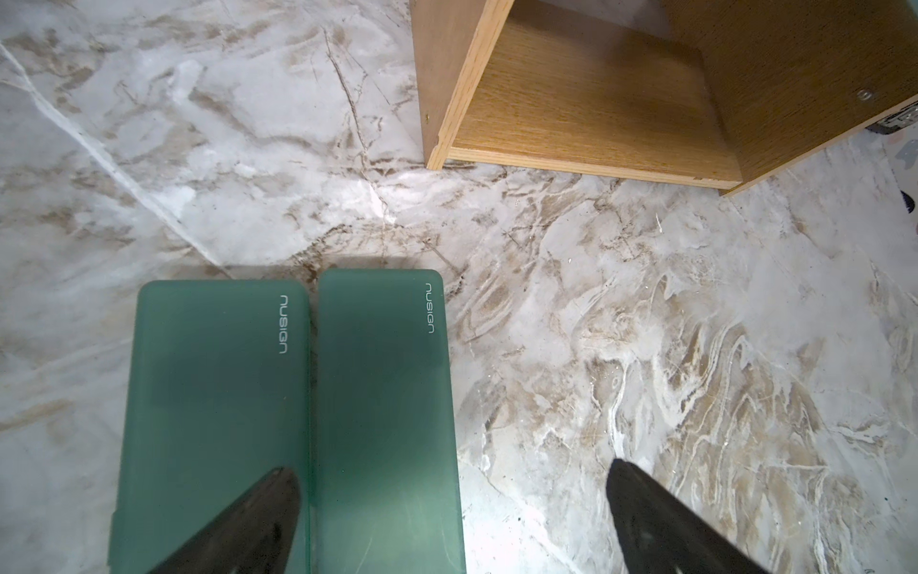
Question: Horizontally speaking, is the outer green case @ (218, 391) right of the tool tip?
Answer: no

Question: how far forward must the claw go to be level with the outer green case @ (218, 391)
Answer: 1.8 inches

